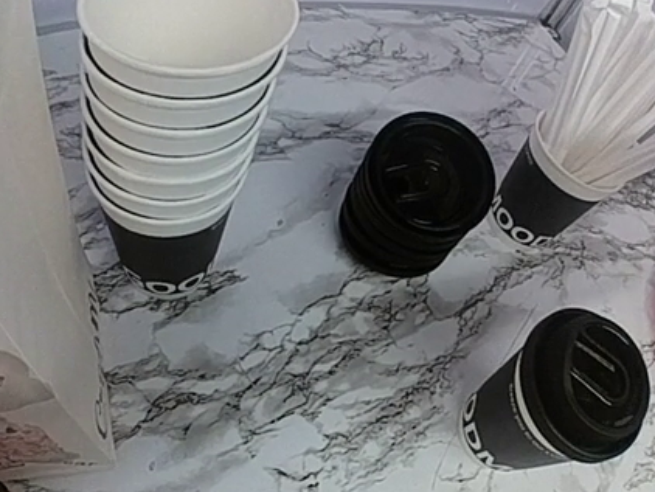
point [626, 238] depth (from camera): 49.5 centimeters
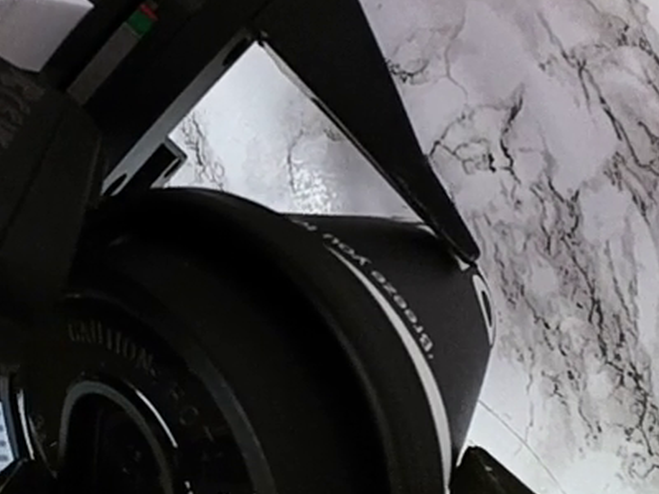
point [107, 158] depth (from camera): 10.8 centimeters
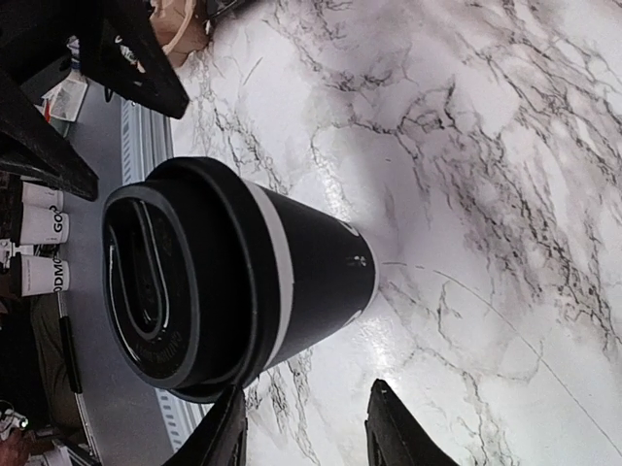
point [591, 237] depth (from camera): 11.9 centimeters
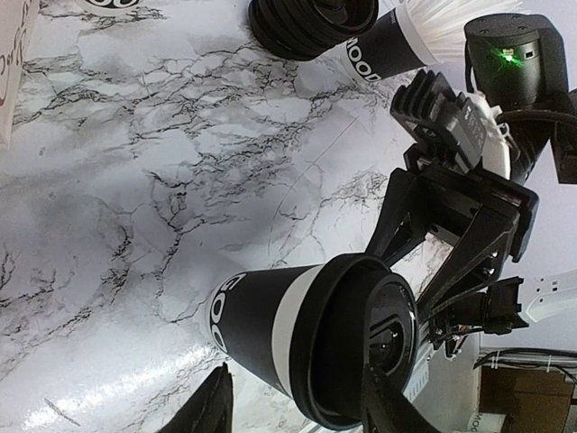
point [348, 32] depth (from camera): 22.1 centimeters
